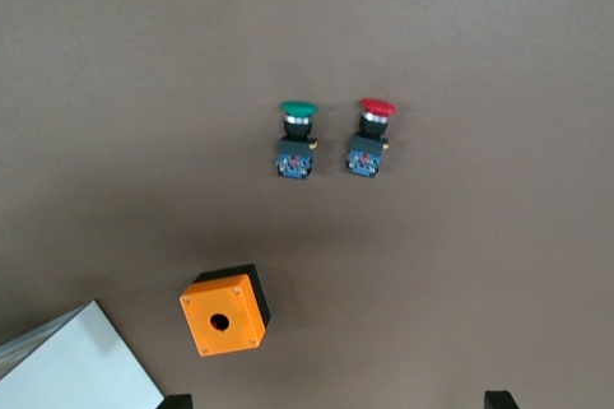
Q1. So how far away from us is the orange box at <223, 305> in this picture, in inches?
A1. I'd say 21.4 inches.

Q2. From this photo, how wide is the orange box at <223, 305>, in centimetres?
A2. Something like 9.1 centimetres.

